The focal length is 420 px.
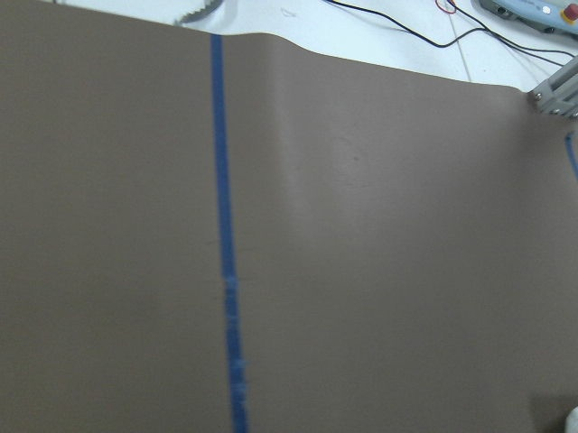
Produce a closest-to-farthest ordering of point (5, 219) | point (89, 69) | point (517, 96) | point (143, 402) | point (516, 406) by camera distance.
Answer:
1. point (143, 402)
2. point (5, 219)
3. point (516, 406)
4. point (89, 69)
5. point (517, 96)

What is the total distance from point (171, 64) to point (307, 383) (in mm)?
289

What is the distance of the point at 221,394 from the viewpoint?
10.79 inches

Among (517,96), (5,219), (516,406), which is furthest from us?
(517,96)

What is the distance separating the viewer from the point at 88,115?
1.091ft

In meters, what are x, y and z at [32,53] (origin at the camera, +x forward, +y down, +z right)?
(0.342, -0.136, -0.210)

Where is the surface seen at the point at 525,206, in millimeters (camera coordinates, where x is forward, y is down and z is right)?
(403, -12, 226)

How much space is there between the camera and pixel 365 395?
295 millimetres

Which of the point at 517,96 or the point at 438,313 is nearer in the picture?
the point at 438,313

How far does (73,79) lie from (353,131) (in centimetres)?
24.3

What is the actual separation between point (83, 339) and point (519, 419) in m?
0.316

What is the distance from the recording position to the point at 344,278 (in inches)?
12.90

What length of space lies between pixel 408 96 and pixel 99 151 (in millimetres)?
295

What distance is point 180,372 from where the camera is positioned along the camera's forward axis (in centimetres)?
27.4

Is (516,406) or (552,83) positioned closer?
(516,406)

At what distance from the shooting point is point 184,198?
0.323 metres

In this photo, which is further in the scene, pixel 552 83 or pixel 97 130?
pixel 552 83

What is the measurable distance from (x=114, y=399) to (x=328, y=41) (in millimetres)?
512

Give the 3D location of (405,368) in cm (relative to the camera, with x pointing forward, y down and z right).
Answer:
(30.9, 11.0, 8.5)

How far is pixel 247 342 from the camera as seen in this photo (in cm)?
29.1

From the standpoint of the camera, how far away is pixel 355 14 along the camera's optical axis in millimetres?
623

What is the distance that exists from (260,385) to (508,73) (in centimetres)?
61.7

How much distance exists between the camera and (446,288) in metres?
0.345
